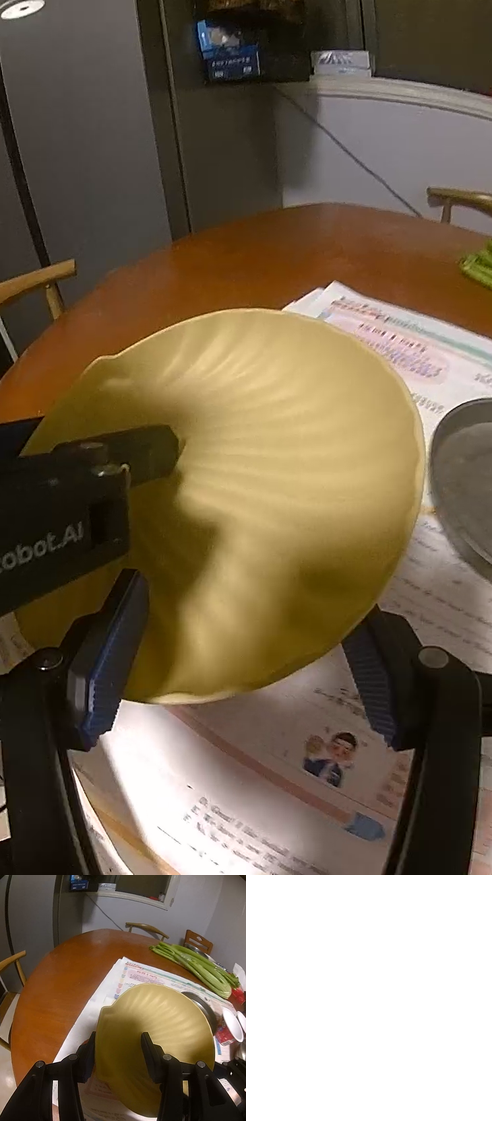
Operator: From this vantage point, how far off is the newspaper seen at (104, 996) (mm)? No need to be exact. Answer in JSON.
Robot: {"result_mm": 234}
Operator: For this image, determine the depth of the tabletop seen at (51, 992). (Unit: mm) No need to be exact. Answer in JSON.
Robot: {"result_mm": 214}
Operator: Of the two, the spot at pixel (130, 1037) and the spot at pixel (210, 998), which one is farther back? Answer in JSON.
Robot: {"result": "spot at pixel (210, 998)"}
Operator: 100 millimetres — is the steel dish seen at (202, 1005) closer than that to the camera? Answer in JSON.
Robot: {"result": false}
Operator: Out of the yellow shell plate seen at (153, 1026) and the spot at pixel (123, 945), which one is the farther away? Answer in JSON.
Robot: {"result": "spot at pixel (123, 945)"}
